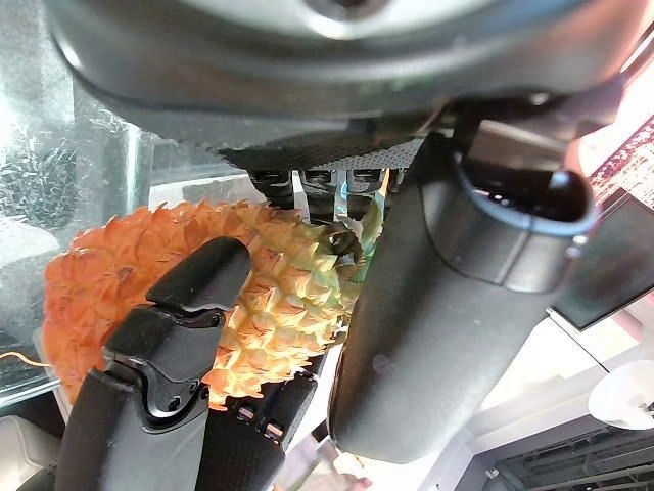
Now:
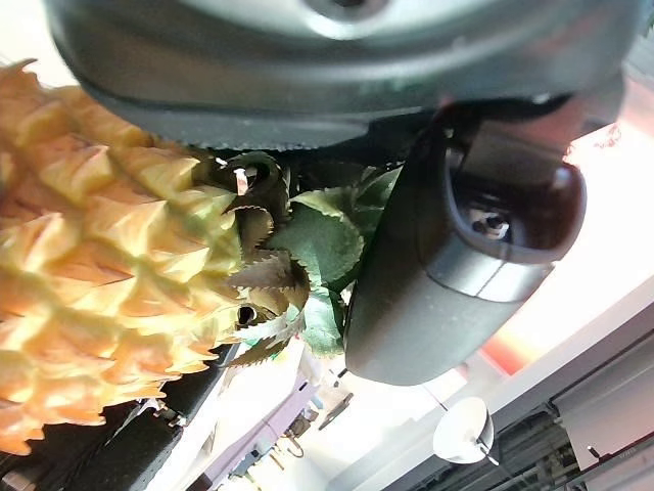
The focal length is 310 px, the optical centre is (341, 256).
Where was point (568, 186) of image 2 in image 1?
on the gripper
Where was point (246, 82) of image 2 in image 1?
on the gripper
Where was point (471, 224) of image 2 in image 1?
moved
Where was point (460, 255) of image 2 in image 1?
moved
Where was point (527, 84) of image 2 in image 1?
on the gripper
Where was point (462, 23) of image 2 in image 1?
on the gripper
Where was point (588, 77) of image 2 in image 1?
on the gripper
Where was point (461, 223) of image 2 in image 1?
moved
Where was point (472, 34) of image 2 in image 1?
on the gripper
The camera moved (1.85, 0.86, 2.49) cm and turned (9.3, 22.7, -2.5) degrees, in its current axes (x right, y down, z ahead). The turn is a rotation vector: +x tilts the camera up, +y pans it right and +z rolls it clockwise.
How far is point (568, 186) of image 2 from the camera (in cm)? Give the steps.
Same point in image 1: it moves with the camera, so can't triangulate
Estimated depth ≈ 5.4 cm
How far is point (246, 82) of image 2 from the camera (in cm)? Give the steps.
Same point in image 1: it moves with the camera, so can't triangulate
Estimated depth ≈ 4.8 cm
